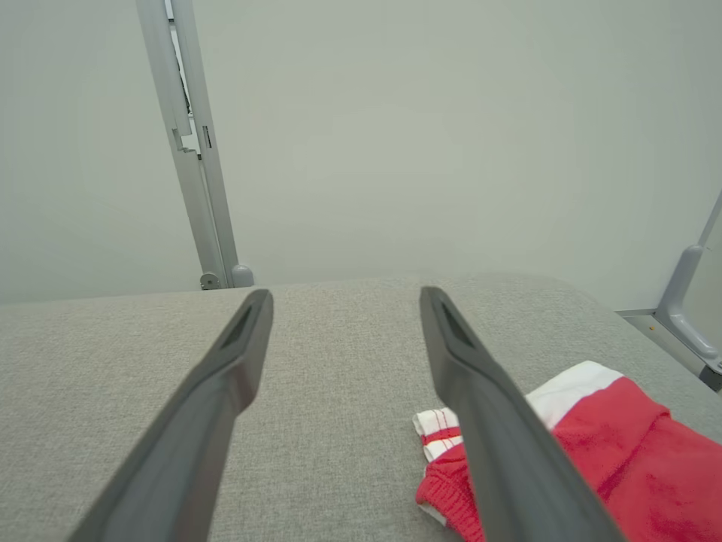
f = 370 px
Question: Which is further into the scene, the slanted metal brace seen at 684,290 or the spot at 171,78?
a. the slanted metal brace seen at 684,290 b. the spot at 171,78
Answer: a.

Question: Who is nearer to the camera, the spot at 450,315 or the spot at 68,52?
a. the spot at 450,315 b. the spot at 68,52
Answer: a.

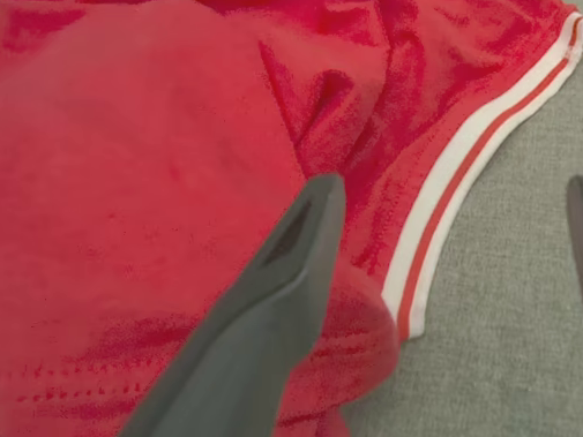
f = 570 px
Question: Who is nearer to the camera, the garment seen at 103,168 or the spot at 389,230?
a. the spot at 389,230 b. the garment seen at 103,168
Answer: b.

